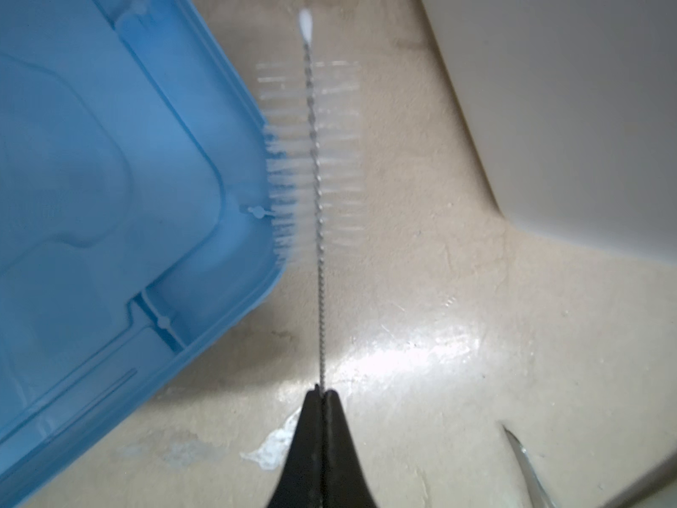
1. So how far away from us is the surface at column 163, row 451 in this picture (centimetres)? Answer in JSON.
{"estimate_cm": 11.2}
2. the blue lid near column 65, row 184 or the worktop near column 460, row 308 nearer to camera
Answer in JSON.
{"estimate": "blue lid"}
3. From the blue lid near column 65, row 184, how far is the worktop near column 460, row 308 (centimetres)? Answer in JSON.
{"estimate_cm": 15.6}
